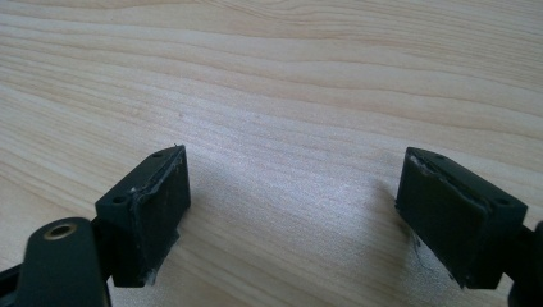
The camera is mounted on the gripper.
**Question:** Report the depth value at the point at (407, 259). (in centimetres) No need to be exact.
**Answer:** 10 cm

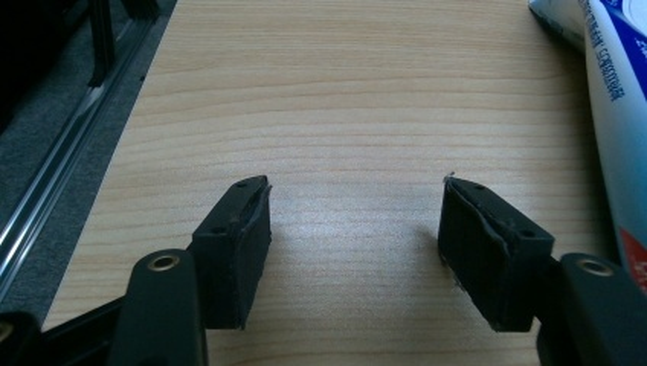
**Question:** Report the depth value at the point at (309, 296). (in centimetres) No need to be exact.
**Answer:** 10 cm

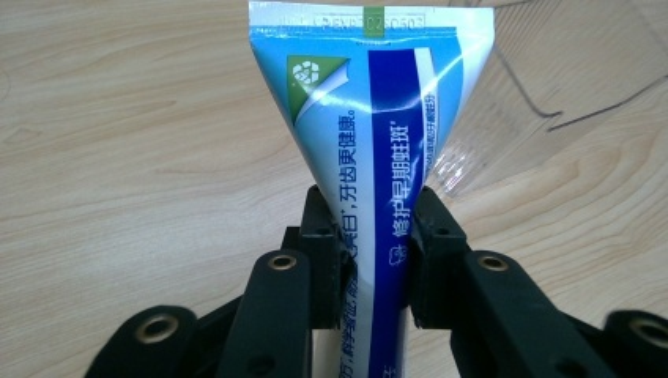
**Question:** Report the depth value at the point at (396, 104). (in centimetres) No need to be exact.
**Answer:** 8 cm

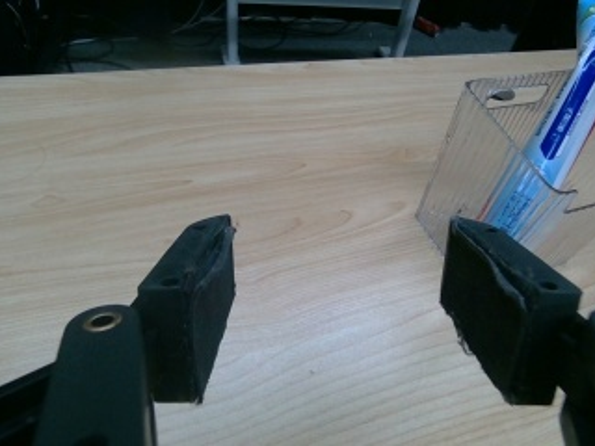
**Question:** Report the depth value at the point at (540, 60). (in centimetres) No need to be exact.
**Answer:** 55 cm

